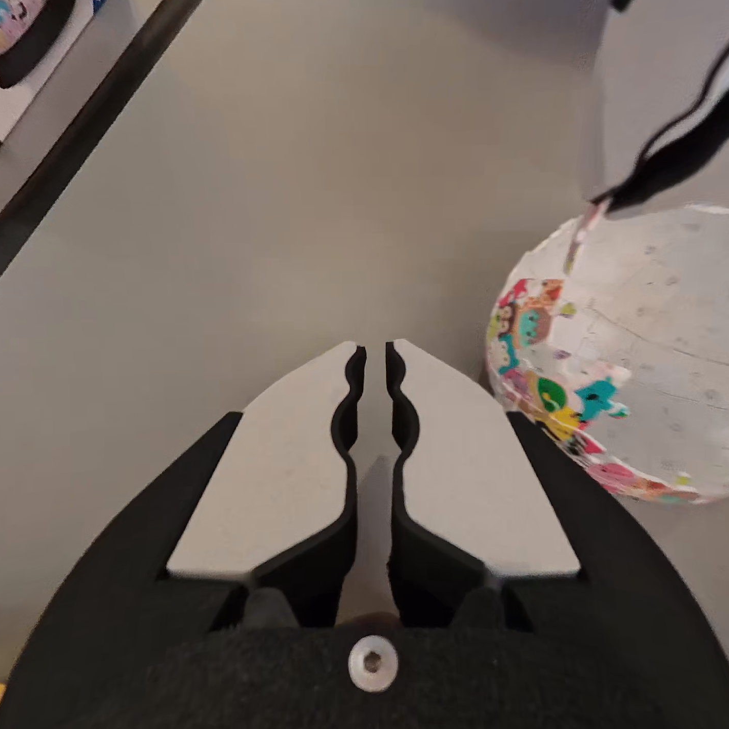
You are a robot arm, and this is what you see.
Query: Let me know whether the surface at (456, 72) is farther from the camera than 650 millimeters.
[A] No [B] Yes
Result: [A]
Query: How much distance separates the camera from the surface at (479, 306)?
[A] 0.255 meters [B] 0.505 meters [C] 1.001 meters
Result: [A]
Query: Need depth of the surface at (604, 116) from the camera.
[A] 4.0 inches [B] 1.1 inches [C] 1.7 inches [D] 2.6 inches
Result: [A]
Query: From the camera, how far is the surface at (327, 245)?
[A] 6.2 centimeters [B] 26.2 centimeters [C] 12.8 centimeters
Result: [B]
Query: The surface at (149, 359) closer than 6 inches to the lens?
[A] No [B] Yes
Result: [A]
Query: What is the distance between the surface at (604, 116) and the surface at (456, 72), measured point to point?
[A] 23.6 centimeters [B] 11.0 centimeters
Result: [A]
